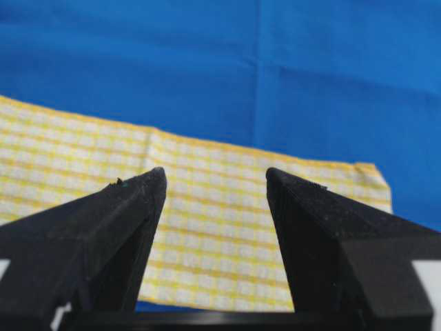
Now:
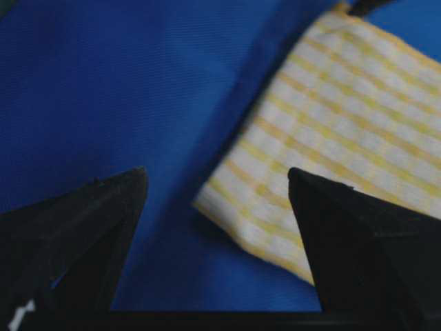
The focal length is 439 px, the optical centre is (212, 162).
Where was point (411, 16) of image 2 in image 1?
[24, 73]
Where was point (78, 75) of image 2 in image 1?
out of view
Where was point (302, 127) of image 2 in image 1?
out of view
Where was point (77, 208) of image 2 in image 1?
on the gripper
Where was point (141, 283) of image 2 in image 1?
out of view
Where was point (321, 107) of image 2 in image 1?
out of view
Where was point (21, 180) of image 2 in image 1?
out of view
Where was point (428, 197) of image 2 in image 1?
[39, 181]
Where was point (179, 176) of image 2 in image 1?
out of view
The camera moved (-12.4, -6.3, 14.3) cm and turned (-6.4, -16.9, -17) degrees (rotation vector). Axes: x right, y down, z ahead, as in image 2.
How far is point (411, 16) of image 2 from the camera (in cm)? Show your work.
Same point in image 1: (24, 73)
Lens distortion: small
Without the rotation = (24, 73) rotated by (6.4, 16.9, 17) degrees = (198, -2)
Disparity in x = 198 - 411 = -213 px
Pixels from centre = 198 - 212 = -14 px
Depth = (focal length * move right - pixels from centre * move ahead) / disparity = (439 * (-12.4) - (-14) * 14.3) / (-213) = (-5443.6 - (-200.2)) / (-213) = -5243.4 / (-213) = 24.6 cm
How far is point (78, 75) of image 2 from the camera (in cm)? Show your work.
Same point in image 1: out of view, so can't triangulate
Estimated depth: about 22.6 cm
